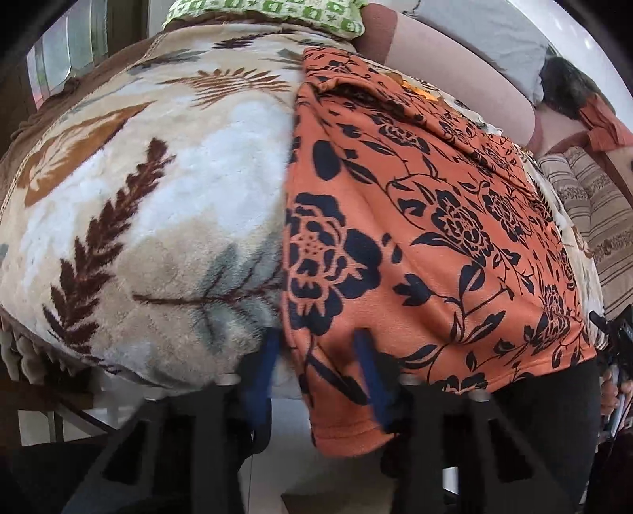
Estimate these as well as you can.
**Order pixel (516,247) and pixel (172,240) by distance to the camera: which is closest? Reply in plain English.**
Pixel (172,240) is in front.

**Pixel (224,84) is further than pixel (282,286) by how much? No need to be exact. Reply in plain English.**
8 cm.

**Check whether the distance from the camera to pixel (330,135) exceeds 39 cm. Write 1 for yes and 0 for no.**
0

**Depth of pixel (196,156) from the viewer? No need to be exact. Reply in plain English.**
Pixel (196,156) sits about 14 cm away.

